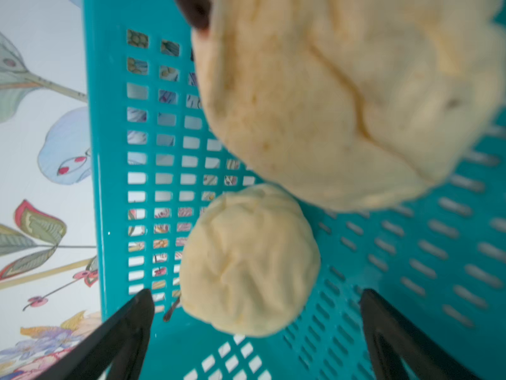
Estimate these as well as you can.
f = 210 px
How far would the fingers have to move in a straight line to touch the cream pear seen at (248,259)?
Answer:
2.4 centimeters
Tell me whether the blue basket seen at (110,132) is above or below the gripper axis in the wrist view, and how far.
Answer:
up by 6.2 centimeters
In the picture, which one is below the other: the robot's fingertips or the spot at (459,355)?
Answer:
the spot at (459,355)
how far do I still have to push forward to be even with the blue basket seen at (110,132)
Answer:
4.1 centimeters
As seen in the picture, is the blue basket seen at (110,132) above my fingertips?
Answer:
yes
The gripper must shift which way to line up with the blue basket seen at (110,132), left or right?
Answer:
left
